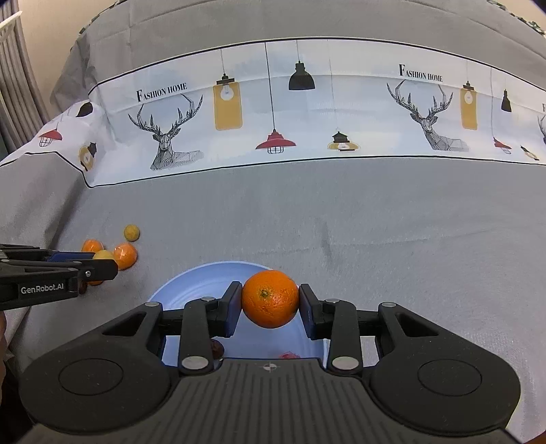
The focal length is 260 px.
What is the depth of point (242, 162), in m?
0.485
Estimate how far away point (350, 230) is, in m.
0.334
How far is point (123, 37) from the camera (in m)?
0.418
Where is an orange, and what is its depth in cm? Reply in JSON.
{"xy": [270, 299], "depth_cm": 12.6}
